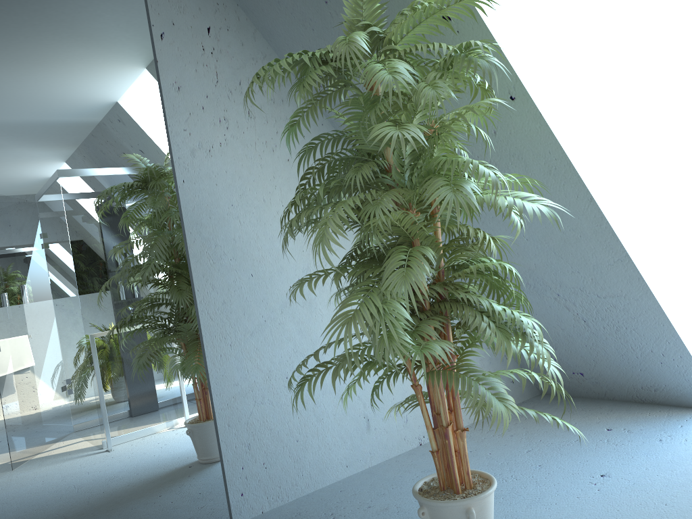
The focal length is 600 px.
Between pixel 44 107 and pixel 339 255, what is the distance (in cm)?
150

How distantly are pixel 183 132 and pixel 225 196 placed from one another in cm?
34

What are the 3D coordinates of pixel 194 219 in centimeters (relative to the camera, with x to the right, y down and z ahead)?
(-68, -18, 269)

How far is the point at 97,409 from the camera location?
7.82ft

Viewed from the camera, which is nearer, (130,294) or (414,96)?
(414,96)

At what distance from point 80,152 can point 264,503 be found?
1.73 meters

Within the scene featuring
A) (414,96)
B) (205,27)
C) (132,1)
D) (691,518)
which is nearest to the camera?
(414,96)

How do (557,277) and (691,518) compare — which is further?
(557,277)

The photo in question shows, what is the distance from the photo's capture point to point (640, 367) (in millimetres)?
3199

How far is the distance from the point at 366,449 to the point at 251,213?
1346 mm

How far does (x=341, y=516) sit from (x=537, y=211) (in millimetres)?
1617

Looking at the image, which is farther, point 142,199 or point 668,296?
point 668,296

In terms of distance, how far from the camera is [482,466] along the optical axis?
9.35 feet

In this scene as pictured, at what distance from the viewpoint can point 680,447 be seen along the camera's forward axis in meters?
2.69

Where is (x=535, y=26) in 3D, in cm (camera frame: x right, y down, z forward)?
(77, -95, 245)

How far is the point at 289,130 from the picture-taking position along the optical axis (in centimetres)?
215

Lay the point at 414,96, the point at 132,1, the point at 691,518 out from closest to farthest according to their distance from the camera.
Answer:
the point at 414,96 → the point at 691,518 → the point at 132,1

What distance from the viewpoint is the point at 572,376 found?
3619 mm

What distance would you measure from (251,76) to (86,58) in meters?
0.76

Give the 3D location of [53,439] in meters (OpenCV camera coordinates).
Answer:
(-1.11, 0.69, 2.28)

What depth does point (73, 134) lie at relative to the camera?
2.44 m

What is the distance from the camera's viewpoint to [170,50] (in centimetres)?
271

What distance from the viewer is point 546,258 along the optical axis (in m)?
3.00
